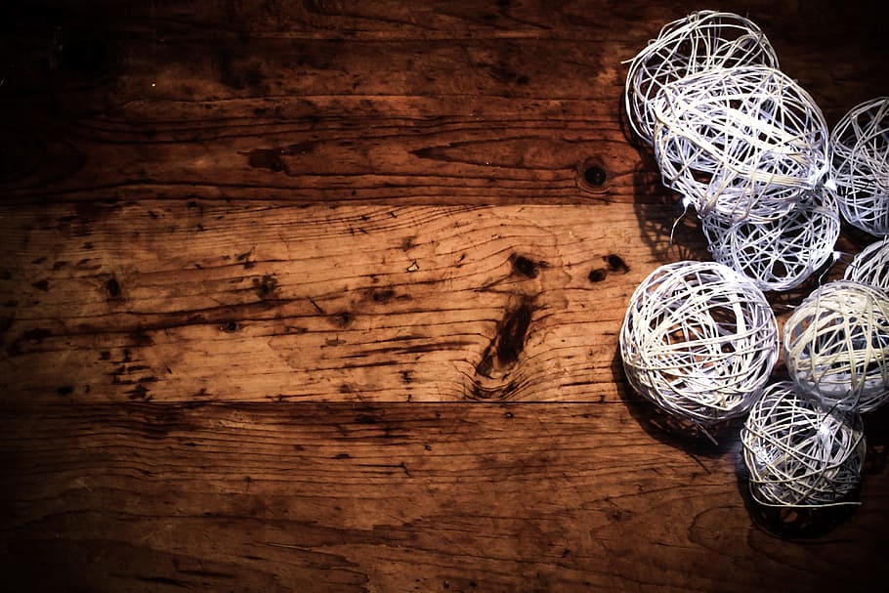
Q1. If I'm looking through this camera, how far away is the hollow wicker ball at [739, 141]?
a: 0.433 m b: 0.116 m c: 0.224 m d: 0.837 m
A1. a

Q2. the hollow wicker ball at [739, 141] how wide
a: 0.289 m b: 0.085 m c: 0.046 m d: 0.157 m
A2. b

